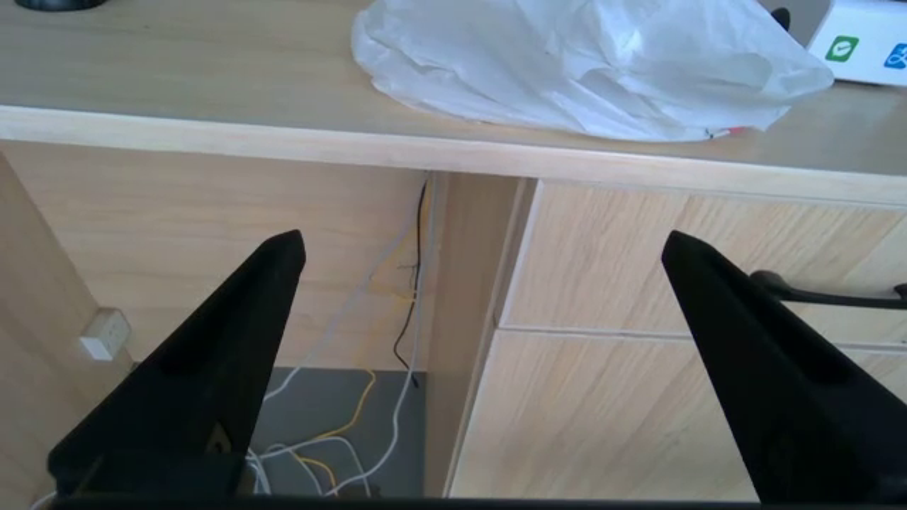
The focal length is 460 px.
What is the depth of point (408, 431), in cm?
108.9
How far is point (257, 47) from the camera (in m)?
0.30
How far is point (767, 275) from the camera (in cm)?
29.7
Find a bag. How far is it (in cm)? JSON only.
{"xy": [581, 64], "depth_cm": 21.2}
